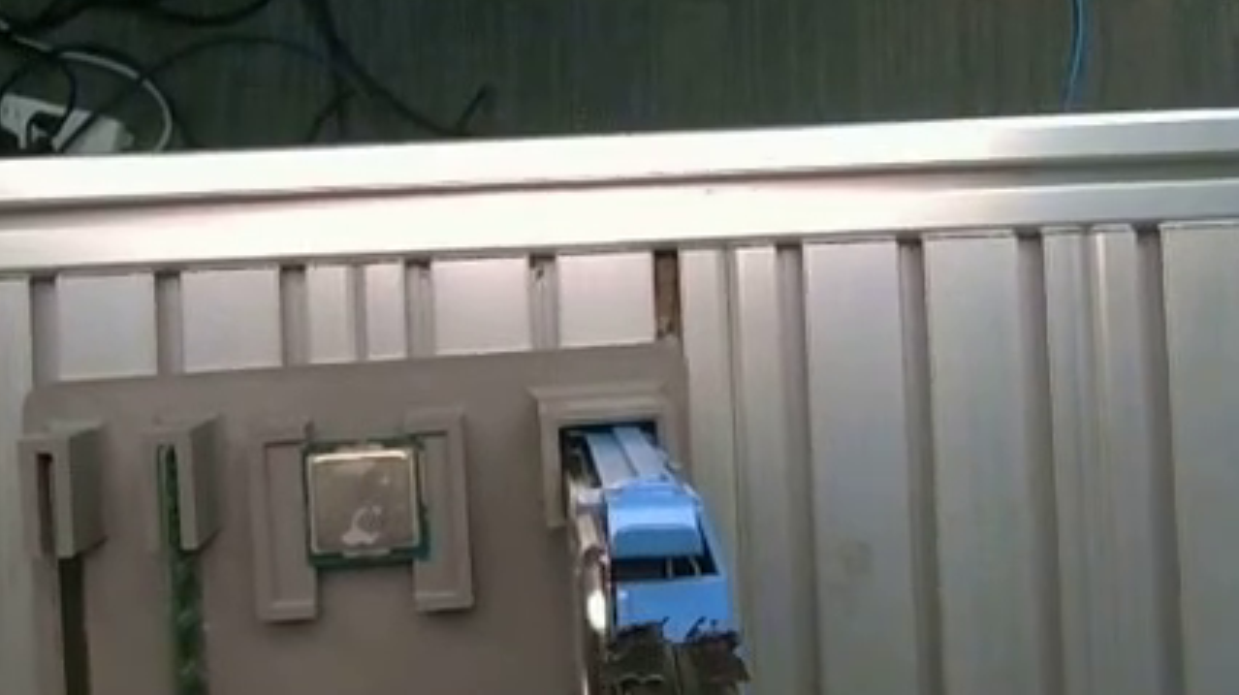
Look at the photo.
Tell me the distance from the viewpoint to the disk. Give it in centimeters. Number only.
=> 20.4
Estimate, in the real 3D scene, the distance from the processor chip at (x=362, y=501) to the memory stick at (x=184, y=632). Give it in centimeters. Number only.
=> 6.3
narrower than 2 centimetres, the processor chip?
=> no
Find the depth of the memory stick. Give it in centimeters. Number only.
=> 33.3
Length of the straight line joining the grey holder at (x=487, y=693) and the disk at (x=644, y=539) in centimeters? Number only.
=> 17.6
